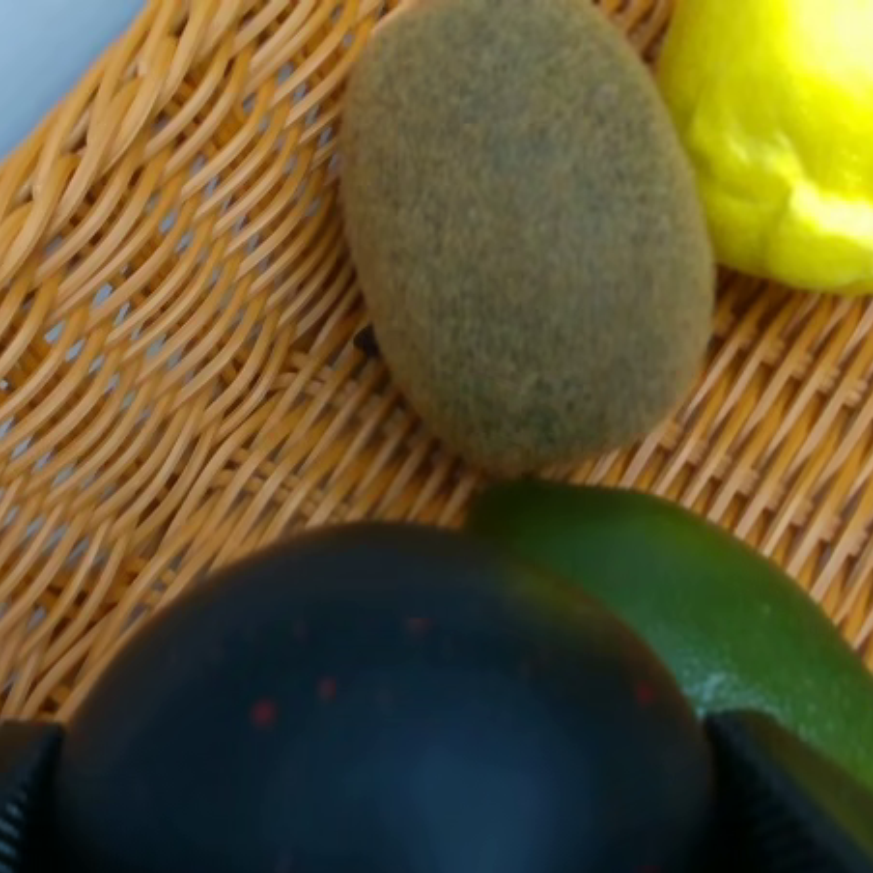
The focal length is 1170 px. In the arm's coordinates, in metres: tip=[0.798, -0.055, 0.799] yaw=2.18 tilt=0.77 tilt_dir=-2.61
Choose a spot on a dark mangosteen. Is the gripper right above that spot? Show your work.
Dark mangosteen: pixel (385, 725)
Spot straight below the gripper: (378, 756)
Error right in the image ≈ -0.005 m
Error up in the image ≈ -0.003 m
Image right, in the arm's axes = (cos(yaw), sin(yaw)) = (cos(2.18), sin(2.18)) = (-0.572, 0.820)
Image up, in the arm's axes = (-sin(yaw), cos(yaw)) = (-0.820, -0.572)
Move = error right * image right + error up * image up = -0.005 * (-0.572, 0.820) + (-0.003) * (-0.820, -0.572) = (0.005, -0.002) m
Goal = tip + move = (0.798, -0.055) + (0.005, -0.002) = (0.803, -0.057) m
Length of the move = sqrt(0.005^2 + (-0.002)^2) = 0.005 m
Lined up (within 0.02 m)? 0.005 < 0.02, so yes
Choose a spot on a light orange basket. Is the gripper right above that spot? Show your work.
Light orange basket: pixel (10, 485)
Spot straight below the gripper: (378, 756)
Error right in the image ≈ -0.052 m
Error up in the image ≈ 0.047 m
Image right, in the arm's axes = (cos(yaw), sin(yaw)) = (cos(2.18), sin(2.18)) = (-0.572, 0.820)
Image up, in the arm's axes = (-sin(yaw), cos(yaw)) = (-0.820, -0.572)
Move = error right * image right + error up * image up = -0.052 * (-0.572, 0.820) + 0.047 * (-0.820, -0.572) = (-0.009, -0.070) m
Goal = tip + move = (0.798, -0.055) + (-0.009, -0.070) = (0.789, -0.125) m
Length of the move = sqrt((-0.009)^2 + (-0.070)^2) = 0.071 m
Lined up (within 0.02 m)? 0.071 >= 0.02, so no
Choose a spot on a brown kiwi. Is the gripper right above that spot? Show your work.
Brown kiwi: pixel (528, 221)
Spot straight below the gripper: (378, 756)
Error right in the image ≈ 0.023 m
Error up in the image ≈ 0.075 m
Image right, in the arm's axes = (cos(yaw), sin(yaw)) = (cos(2.18), sin(2.18)) = (-0.572, 0.820)
Image up, in the arm's axes = (-sin(yaw), cos(yaw)) = (-0.820, -0.572)
Move = error right * image right + error up * image up = 0.023 * (-0.572, 0.820) + 0.075 * (-0.820, -0.572) = (-0.075, -0.024) m
Goal = tip + move = (0.798, -0.055) + (-0.075, -0.024) = (0.723, -0.079) m
Length of the move = sqrt((-0.075)^2 + (-0.024)^2) = 0.079 m
Lined up (within 0.02 m)? 0.079 >= 0.02, so no
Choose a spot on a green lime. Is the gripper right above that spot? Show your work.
Green lime: pixel (723, 619)
Spot straight below the gripper: (378, 756)
Error right in the image ≈ 0.043 m
Error up in the image ≈ 0.018 m
Image right, in the arm's axes = (cos(yaw), sin(yaw)) = (cos(2.18), sin(2.18)) = (-0.572, 0.820)
Image up, in the arm's axes = (-sin(yaw), cos(yaw)) = (-0.820, -0.572)
Move = error right * image right + error up * image up = 0.043 * (-0.572, 0.820) + 0.018 * (-0.820, -0.572) = (-0.039, 0.025) m
Goal = tip + move = (0.798, -0.055) + (-0.039, 0.025) = (0.759, -0.030) m
Length of the move = sqrt((-0.039)^2 + 0.025^2) = 0.046 m
Lined up (within 0.02 m)? 0.046 >= 0.02, so no
